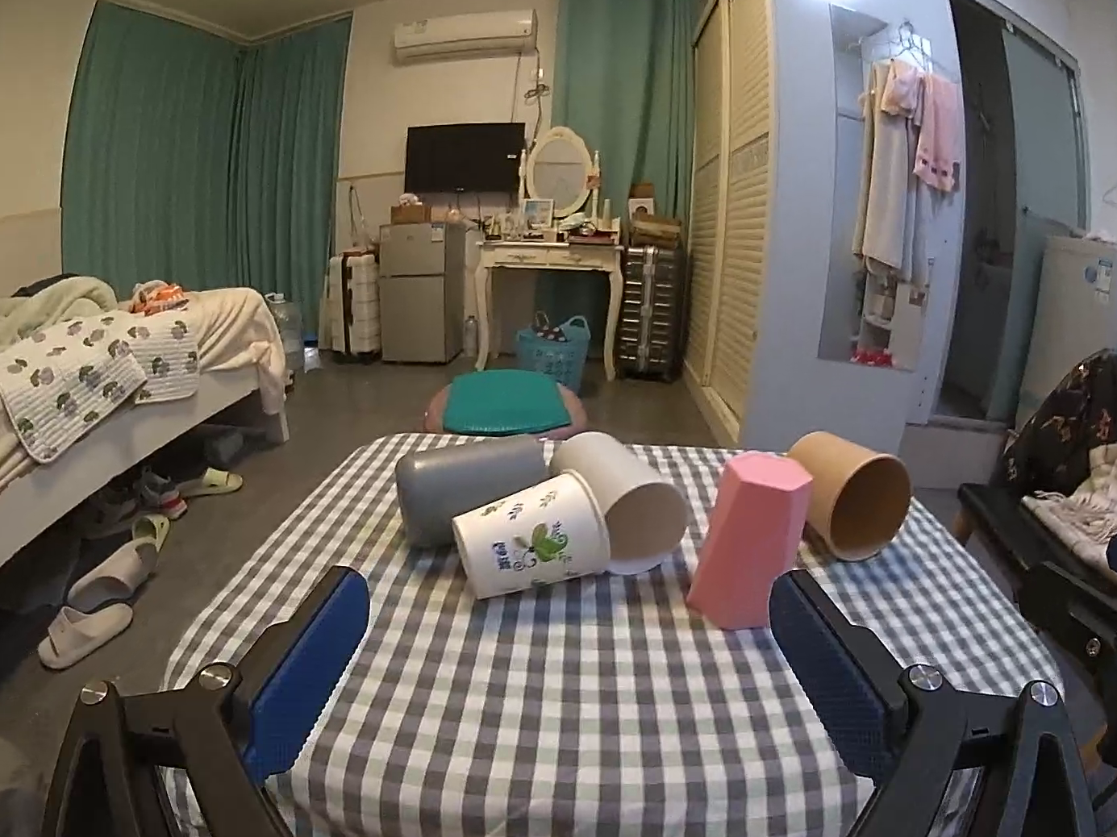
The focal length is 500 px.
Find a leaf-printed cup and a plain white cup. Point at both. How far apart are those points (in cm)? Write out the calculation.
Leaf-printed cup: pixel (534, 546), depth ≈ 28.1 cm
Plain white cup: pixel (627, 501), depth ≈ 30.7 cm
Difference across the image ≈ 6.0 cm
Depth difference = 30.7 - 28.1 = 2.6 cm
Straight-line distance = √(difference across the image² + depth difference²) = √(6.0² + 2.6²) = 6.5 cm
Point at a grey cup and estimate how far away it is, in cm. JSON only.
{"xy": [465, 485], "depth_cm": 32.5}
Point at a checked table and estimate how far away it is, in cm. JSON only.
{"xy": [586, 687], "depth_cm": 23.2}
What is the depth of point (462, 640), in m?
0.261
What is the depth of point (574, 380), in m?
2.252
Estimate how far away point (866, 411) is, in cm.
143.0
